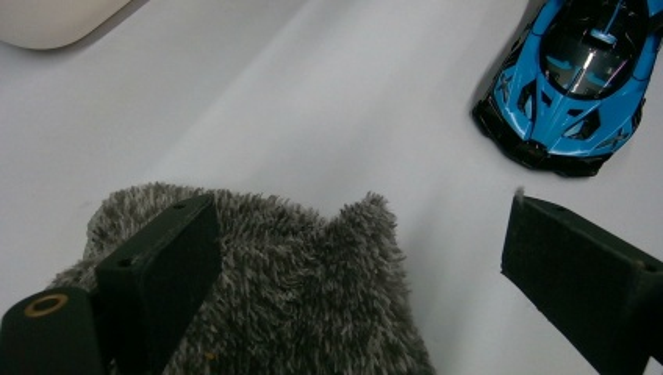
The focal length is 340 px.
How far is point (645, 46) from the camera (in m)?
0.17
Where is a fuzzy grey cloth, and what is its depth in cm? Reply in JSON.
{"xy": [305, 311], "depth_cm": 11.5}
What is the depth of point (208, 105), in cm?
18.4
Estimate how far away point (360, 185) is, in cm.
16.7
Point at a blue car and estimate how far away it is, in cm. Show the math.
Location: (559, 111)
Edge pixels: (519, 37), (640, 112)
Apparent size = √((640 − 519)² + (112 − 37)²) = 142 px
Actual size ≈ 6.7 cm
Distance from the camera = focal length × actual size ÷ apparent size = 340 × 6.7 ÷ 142 = 16.0 cm
